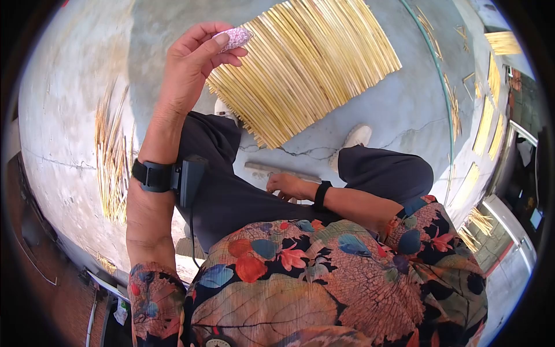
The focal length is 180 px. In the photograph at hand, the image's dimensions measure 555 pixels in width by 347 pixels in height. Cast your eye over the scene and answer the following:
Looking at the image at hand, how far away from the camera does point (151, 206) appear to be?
184 mm

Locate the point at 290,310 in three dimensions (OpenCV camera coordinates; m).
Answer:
(0.011, 0.122, 0.122)

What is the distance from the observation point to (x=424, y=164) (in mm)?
332

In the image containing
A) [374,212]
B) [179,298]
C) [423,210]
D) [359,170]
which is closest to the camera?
[179,298]

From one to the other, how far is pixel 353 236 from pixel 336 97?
53.2 cm

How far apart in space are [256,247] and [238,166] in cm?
53.1

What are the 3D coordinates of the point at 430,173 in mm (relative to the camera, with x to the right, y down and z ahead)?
(371, 5, 313)

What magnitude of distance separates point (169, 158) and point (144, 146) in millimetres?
38

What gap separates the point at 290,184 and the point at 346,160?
0.260 metres

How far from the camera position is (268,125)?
0.594 metres

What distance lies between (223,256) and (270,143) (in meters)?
0.507

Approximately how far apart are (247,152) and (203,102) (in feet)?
0.869

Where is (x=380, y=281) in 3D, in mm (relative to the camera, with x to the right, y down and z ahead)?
(92, 98, 117)

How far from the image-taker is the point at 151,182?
0.175m

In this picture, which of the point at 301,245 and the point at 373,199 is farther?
the point at 373,199

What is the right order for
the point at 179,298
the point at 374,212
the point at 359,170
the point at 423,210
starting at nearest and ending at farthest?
the point at 179,298 → the point at 423,210 → the point at 374,212 → the point at 359,170

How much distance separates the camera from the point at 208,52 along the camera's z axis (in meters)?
0.143

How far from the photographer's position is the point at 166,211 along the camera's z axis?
0.698ft

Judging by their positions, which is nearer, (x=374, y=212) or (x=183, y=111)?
(x=183, y=111)

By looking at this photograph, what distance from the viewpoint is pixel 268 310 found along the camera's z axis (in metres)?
0.119

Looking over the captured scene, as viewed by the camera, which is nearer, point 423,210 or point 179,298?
point 179,298

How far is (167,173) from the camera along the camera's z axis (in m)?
0.194

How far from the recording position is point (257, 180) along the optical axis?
2.475 ft
